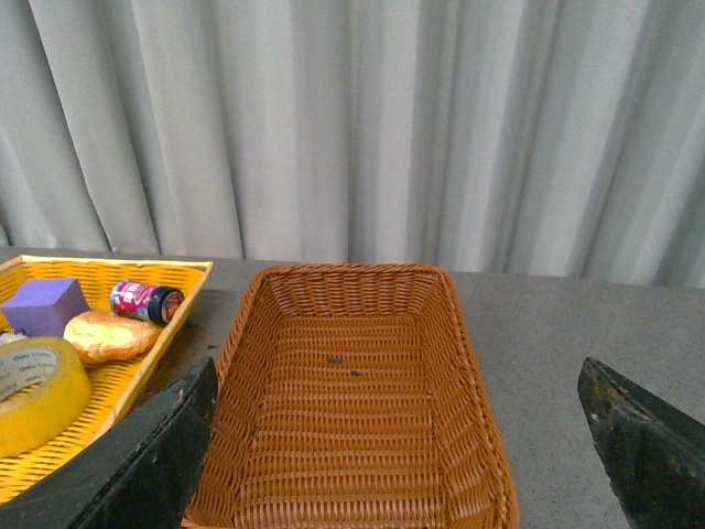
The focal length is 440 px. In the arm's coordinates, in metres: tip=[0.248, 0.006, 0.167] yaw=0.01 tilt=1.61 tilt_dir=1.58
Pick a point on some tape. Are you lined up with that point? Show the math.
Tape: pixel (33, 390)
Going straight down, the gripper lands: below the image
Gap right in the image ≈ -0.303 m
Gap up in the image ≈ 0.220 m
Image right, in the arm's axes = (cos(yaw), sin(yaw)) = (cos(0.01), sin(0.01)) = (1.000, 0.010)
Image up, in the arm's axes = (-sin(yaw), cos(yaw)) = (-0.010, 1.000)
Move = gap right × image right + gap up × image up = -0.303 × (1.000, 0.010) + 0.220 × (-0.010, 1.000) = (-0.305, 0.217) m
Goal = tip + move = (0.248, 0.006) + (-0.305, 0.217) = (-0.057, 0.223) m
Length of the move = √((-0.305)² + 0.217²) = 0.374 m
Lined up (within 0.02 m)? 0.374 ≥ 0.02, so no
